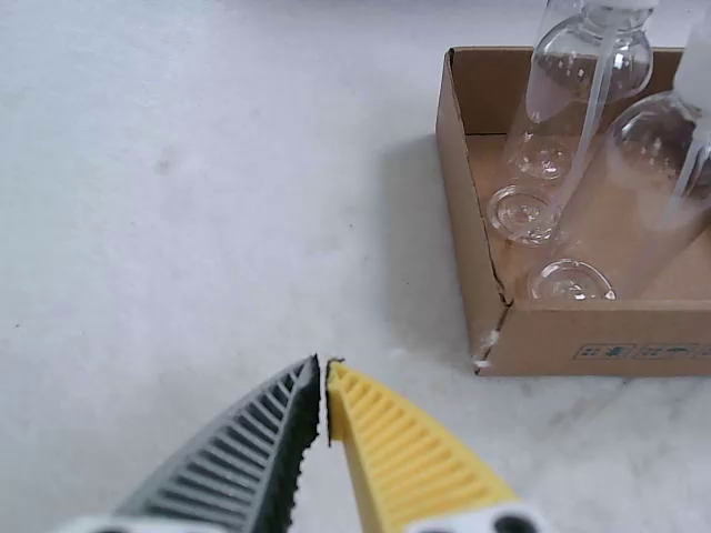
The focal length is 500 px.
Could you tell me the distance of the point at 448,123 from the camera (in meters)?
0.242

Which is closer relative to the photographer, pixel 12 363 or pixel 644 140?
pixel 644 140

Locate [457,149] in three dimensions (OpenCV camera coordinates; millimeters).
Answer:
(44, -52, 220)

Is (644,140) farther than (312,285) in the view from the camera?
No

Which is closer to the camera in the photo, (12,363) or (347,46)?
(12,363)

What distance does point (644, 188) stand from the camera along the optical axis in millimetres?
152

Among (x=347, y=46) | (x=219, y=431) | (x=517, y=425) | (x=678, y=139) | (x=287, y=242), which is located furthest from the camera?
(x=347, y=46)

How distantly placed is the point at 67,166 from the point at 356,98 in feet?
0.549

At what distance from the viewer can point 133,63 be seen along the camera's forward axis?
328 millimetres

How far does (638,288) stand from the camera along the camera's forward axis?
0.195 metres

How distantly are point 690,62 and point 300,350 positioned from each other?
0.522 feet

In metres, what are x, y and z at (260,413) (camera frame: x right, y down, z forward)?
(-0.019, 0.029, 0.101)

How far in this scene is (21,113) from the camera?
298mm

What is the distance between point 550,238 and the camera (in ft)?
0.738

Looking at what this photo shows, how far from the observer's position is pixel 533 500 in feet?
0.570

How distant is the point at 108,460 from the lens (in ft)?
0.595

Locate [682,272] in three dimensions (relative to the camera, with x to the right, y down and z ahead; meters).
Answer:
(0.149, 0.002, 0.229)

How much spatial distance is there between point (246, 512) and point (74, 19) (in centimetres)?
40.0

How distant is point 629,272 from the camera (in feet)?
0.614

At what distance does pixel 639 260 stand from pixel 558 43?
0.081 m

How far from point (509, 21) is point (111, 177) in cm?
28.5

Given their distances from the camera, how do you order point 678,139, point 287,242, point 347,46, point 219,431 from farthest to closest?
point 347,46
point 287,242
point 678,139
point 219,431

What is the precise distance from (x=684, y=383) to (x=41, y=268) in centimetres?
28.1
